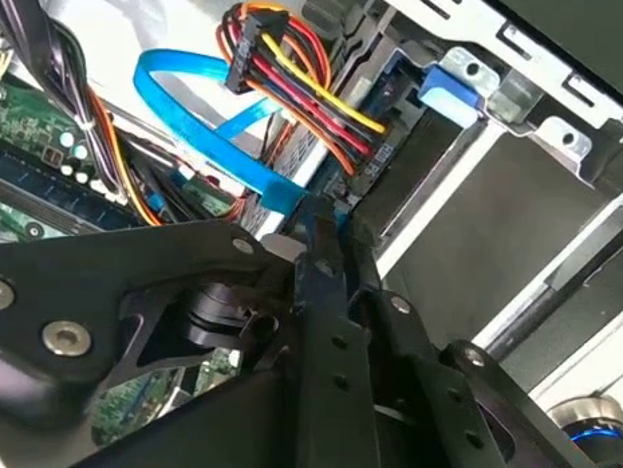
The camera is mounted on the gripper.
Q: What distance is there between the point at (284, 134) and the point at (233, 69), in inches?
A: 3.3in.
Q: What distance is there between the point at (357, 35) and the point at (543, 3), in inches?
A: 4.2in.
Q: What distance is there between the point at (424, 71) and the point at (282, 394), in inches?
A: 4.1in.
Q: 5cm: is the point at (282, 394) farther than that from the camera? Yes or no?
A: Yes.
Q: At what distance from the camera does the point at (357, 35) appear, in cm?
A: 22.3cm.
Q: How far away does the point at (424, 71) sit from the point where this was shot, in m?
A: 0.150m.
